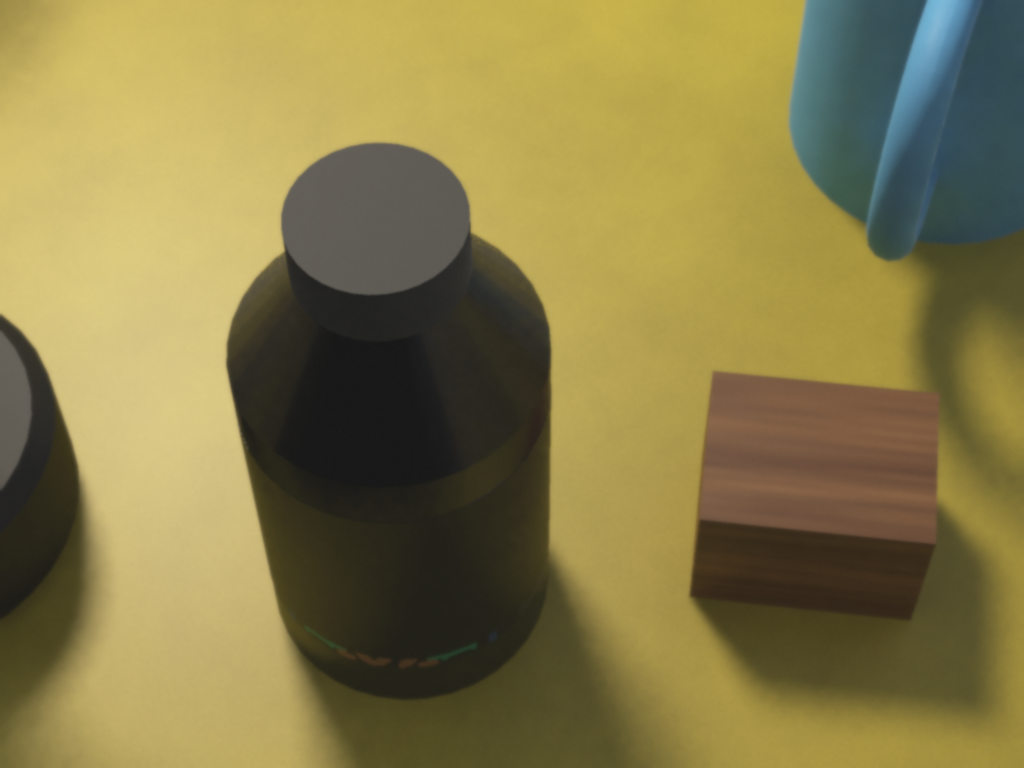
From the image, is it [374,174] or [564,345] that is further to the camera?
[564,345]

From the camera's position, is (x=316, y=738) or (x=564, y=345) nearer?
(x=316, y=738)

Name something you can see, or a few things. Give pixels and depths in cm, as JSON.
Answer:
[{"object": "block", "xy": [816, 495], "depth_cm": 41.9}]

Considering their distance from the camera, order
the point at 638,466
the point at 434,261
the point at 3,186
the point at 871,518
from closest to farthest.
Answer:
the point at 434,261, the point at 871,518, the point at 638,466, the point at 3,186

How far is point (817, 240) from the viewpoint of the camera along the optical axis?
1.613 feet

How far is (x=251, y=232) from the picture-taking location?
0.494 metres

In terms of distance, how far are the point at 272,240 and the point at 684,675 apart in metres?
0.139

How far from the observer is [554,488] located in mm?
458

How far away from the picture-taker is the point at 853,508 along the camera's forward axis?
16.42 inches

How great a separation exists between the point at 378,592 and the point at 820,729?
0.096m

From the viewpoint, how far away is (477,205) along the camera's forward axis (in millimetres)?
498

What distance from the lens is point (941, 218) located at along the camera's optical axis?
0.483 metres

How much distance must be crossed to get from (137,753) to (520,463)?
0.107m

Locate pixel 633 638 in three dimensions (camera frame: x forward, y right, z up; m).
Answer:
(0.439, 0.024, -0.051)

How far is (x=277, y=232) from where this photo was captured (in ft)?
1.620

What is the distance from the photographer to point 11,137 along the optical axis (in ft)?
1.671

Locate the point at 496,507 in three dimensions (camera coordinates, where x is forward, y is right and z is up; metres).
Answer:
(0.380, -0.003, -0.022)

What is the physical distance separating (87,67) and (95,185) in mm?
36
